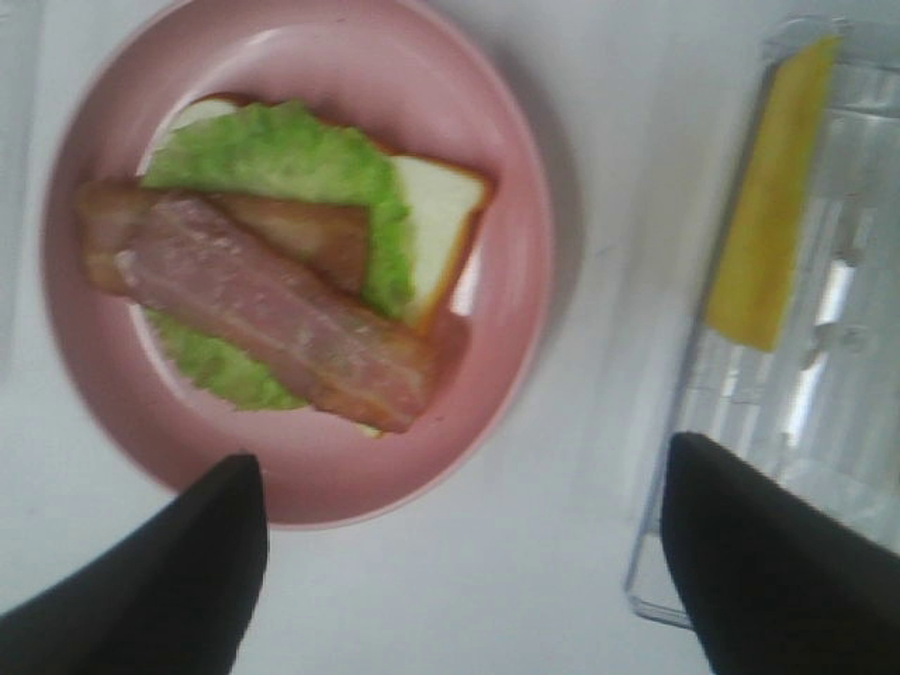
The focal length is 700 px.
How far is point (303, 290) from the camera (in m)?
0.26
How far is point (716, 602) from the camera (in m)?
0.10
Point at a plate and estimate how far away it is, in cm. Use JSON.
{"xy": [386, 69], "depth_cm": 26.6}
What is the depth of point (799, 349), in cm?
26.2
